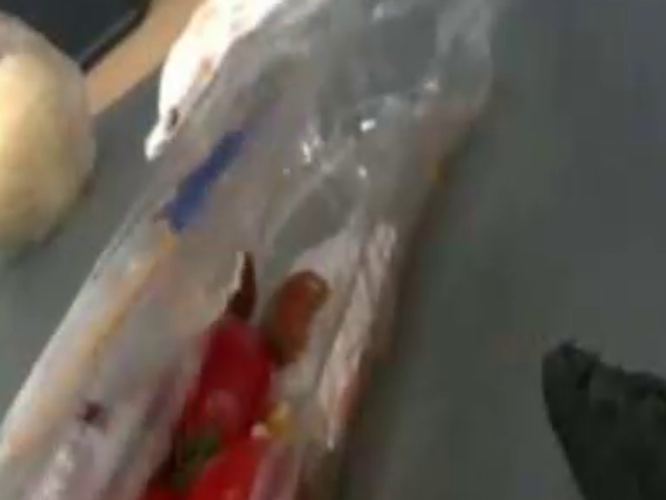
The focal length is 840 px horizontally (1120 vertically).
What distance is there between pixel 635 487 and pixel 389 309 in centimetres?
11.8

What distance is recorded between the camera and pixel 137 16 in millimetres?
626

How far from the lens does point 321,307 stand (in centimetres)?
21.7

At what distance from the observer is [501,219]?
0.231m

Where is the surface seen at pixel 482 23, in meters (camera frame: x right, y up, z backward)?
(0.045, 0.053, -0.287)

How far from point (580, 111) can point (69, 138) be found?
0.888 feet

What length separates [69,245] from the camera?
0.403m

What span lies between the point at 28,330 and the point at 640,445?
0.307m

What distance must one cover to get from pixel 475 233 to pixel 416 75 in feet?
0.213

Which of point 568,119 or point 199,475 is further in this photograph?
point 568,119

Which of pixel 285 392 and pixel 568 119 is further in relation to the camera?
pixel 568 119

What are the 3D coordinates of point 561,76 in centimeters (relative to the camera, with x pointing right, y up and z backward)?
(6.2, 3.6, -25.9)

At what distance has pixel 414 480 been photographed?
18.9 cm

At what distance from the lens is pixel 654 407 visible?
0.371 ft

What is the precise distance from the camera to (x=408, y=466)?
19.3 cm

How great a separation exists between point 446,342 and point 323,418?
0.117ft

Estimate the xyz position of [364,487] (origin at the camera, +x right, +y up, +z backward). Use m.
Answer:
(0.007, -0.041, -0.195)

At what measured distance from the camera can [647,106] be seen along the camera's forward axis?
9.06 inches

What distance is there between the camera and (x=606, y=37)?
0.260m

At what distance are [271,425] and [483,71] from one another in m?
0.128
